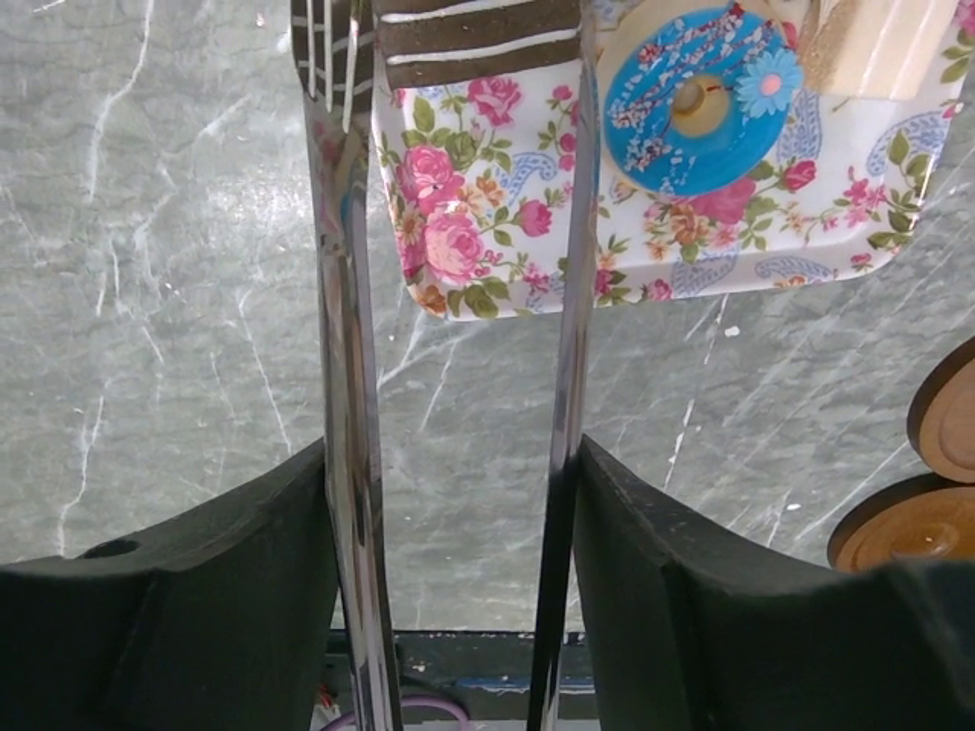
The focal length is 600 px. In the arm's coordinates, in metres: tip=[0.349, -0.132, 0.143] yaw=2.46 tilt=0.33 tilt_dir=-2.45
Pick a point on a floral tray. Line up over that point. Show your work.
Floral tray: pixel (479, 153)
Where the gripper would land: (456, 252)
Error right in the image ≈ 0.010 m
Error up in the image ≈ 0.042 m
Image right, in the arm's axes = (cos(yaw), sin(yaw)) = (cos(2.46), sin(2.46)) = (-0.777, 0.630)
Image up, in the arm's axes = (-sin(yaw), cos(yaw)) = (-0.630, -0.777)
Move = error right × image right + error up × image up = 0.010 × (-0.777, 0.630) + 0.042 × (-0.630, -0.777) = (-0.034, -0.026) m
New position = tip + move = (0.349, -0.132) + (-0.034, -0.026) = (0.315, -0.158) m
Distance to move = √((-0.034)² + (-0.026)²) = 0.043 m
Lined up to begin with (within 0.02 m)? 0.043 ≥ 0.02, so no
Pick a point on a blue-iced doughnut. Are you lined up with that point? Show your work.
Blue-iced doughnut: pixel (698, 98)
Where the gripper would land: (456, 252)
Error right in the image ≈ 0.082 m
Error up in the image ≈ 0.067 m
Image right, in the arm's axes = (cos(yaw), sin(yaw)) = (cos(2.46), sin(2.46)) = (-0.777, 0.630)
Image up, in the arm's axes = (-sin(yaw), cos(yaw)) = (-0.630, -0.777)
Move = error right × image right + error up × image up = 0.082 × (-0.777, 0.630) + 0.067 × (-0.630, -0.777) = (-0.106, 0.000) m
New position = tip + move = (0.349, -0.132) + (-0.106, 0.000) = (0.243, -0.132) m
Distance to move = √((-0.106)² + 0.000²) = 0.106 m
Lined up (within 0.02 m)? 0.106 ≥ 0.02, so no
